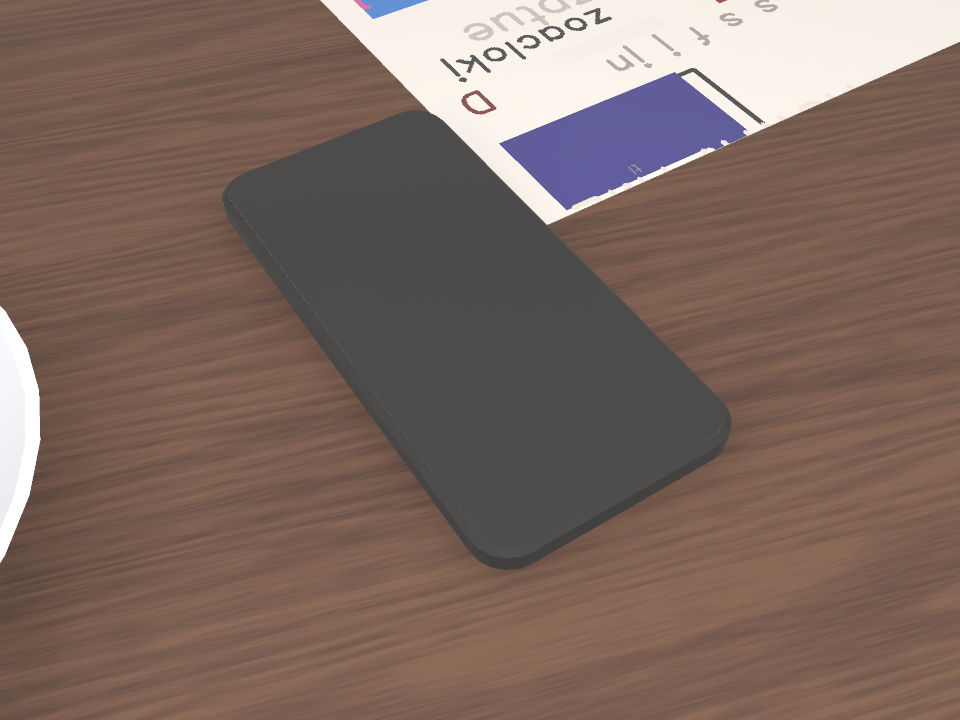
Who is nearer to the camera, the spot at pixel (328, 185) or the spot at pixel (643, 48)?

spot at pixel (328, 185)

Which is closer to the camera if you compare the spot at pixel (261, 141) and the phone @ (475, 336)?

phone @ (475, 336)

Could you check if the spot at pixel (355, 24) is closer to the camera than 20 inches?

Yes

